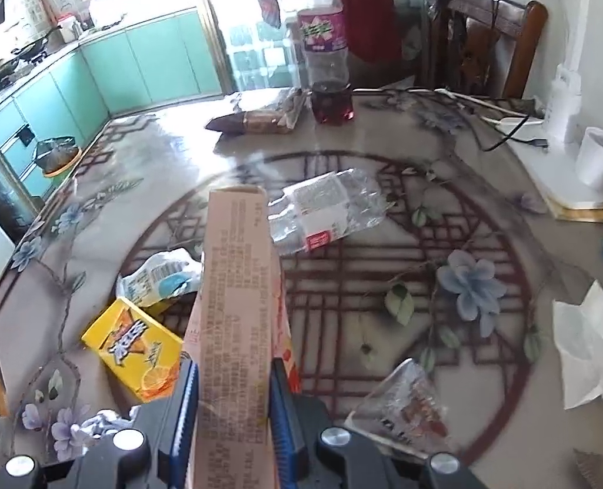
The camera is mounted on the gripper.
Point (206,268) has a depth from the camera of 4.6 in.
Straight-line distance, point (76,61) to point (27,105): 26.8 in.
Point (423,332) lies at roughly 11.5 in from the camera.
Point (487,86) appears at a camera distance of 27.3 in.
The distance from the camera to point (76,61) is 83.1 in.
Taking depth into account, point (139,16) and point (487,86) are 101.3 in apart.
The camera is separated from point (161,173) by 19.6 in.
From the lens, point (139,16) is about 85.1 in away.
